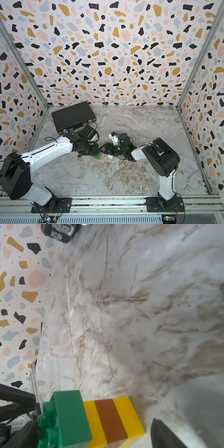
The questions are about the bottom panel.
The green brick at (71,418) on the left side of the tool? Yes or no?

Yes.

